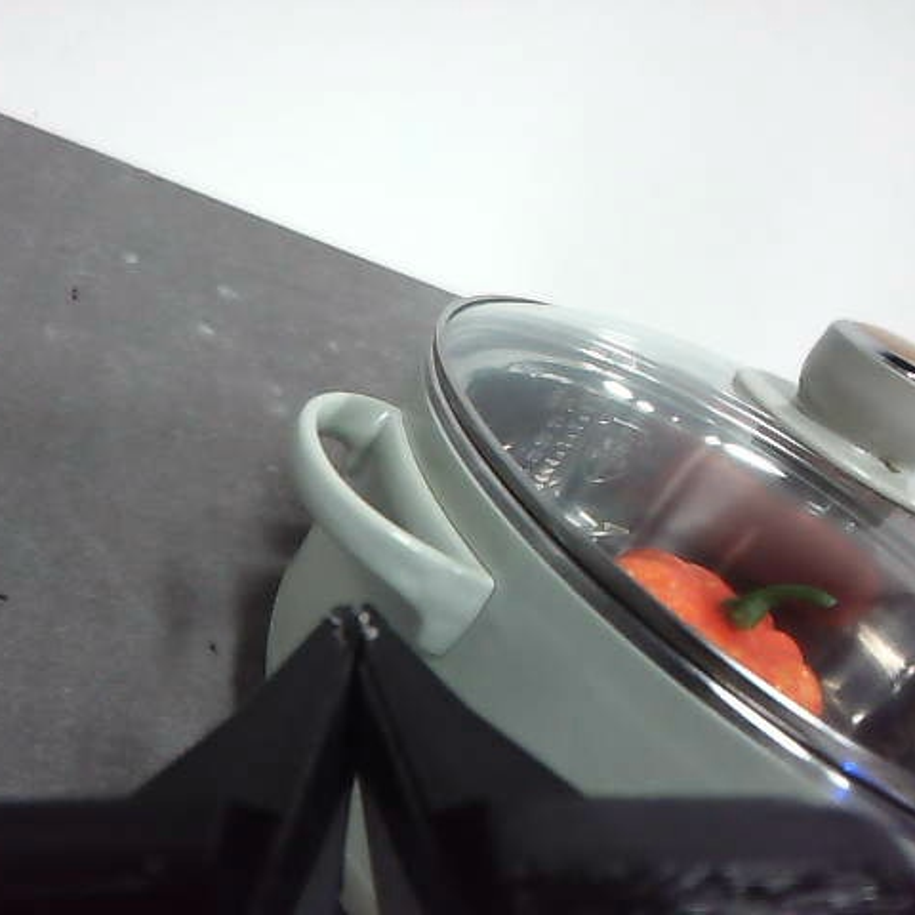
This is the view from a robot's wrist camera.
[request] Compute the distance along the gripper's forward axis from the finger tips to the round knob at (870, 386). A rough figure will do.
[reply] around 10 centimetres
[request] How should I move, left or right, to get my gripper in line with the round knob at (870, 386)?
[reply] right
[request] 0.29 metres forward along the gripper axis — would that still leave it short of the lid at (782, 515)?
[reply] no
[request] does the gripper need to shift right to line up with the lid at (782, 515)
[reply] yes
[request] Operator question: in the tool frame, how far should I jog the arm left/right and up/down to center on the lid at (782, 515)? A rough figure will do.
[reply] right: 16 centimetres, then down: 7 centimetres
